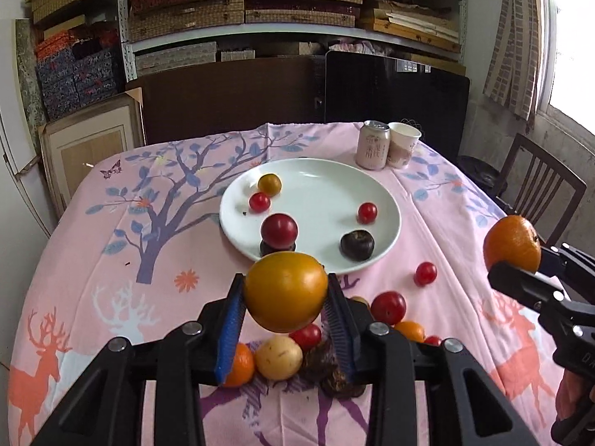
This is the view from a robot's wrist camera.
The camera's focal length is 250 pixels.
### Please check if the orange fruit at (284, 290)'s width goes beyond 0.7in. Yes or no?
Yes.

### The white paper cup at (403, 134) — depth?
43.8cm.

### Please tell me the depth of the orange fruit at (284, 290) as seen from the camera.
9.8cm.

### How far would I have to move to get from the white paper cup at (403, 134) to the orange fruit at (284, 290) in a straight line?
45.6cm.

